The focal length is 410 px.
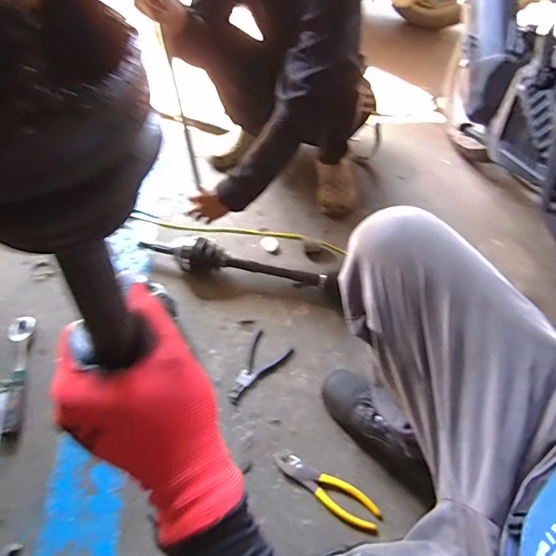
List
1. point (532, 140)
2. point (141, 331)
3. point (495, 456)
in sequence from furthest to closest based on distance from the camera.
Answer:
point (532, 140)
point (495, 456)
point (141, 331)

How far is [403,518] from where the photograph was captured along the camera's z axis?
712mm

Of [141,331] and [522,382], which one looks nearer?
[141,331]

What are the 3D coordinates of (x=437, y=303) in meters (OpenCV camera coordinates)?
(0.178, 0.029, 0.460)

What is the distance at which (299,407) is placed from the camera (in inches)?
32.16

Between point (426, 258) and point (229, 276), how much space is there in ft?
1.847

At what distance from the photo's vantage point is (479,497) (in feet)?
1.305

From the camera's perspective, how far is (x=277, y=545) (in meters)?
0.687

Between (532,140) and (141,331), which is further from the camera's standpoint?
(532,140)

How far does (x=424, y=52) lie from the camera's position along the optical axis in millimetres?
1577

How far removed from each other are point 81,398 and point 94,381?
11 mm

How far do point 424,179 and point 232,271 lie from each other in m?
0.662

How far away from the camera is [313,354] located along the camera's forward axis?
0.895 m

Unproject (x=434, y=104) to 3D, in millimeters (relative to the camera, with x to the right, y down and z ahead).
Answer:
(544, -604, 1435)

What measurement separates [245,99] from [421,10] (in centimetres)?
113.3

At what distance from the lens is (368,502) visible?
72.5 centimetres

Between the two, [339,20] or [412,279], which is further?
[339,20]

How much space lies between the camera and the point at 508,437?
0.407 metres

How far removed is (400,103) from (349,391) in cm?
122.3

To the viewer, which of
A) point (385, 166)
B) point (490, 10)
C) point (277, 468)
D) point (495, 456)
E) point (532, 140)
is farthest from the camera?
point (385, 166)

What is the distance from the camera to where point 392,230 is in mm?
477

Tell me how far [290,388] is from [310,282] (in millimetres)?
248

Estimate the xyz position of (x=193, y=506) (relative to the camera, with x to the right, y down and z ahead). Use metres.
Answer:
(-0.047, 0.127, 0.230)
